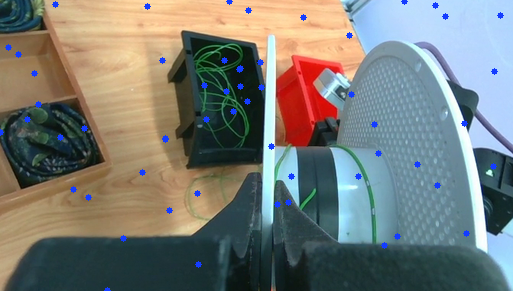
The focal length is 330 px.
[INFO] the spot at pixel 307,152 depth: 17.3 centimetres
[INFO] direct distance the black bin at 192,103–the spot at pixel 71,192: 17.4 centimetres
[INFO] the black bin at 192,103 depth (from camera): 42.6 centimetres
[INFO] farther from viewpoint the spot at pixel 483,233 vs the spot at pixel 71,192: The spot at pixel 71,192
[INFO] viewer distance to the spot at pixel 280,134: 58.2 centimetres
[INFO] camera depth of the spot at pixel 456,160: 10.3 centimetres
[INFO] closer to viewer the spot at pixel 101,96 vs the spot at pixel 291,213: The spot at pixel 291,213
